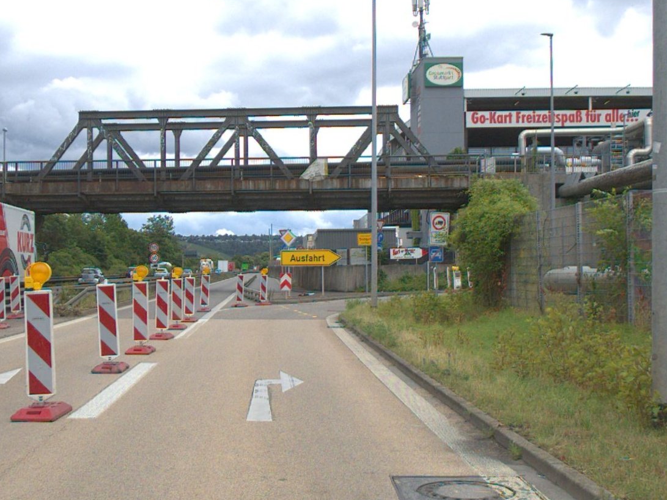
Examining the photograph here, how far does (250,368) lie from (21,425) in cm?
606

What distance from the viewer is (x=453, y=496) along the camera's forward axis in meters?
6.81

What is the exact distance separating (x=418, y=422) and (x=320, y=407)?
147cm

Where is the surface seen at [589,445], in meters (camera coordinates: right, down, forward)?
(2.01, 1.46, 7.89)

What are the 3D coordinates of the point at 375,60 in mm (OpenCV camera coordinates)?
(1282, -5583, 30747)

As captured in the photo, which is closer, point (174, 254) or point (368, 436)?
point (368, 436)

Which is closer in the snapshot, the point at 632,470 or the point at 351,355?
the point at 632,470

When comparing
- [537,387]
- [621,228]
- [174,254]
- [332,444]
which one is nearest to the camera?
[332,444]

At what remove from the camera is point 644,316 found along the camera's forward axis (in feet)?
61.5

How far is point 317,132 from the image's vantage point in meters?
71.3

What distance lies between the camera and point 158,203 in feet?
216

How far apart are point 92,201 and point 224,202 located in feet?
29.6

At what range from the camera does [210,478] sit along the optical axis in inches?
285

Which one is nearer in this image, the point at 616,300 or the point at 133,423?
the point at 133,423

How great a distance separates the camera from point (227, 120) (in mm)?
65892

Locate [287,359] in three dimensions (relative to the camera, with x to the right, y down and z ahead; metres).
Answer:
(-0.81, 1.82, 17.23)

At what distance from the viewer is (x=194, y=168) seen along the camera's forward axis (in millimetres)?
63284

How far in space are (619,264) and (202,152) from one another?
4847 cm

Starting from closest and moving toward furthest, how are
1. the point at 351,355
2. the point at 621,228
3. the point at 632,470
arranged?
the point at 632,470
the point at 351,355
the point at 621,228

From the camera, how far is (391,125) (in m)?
71.1

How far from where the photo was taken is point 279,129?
71246mm

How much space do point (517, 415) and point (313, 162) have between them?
54078 millimetres

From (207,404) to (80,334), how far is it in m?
12.6
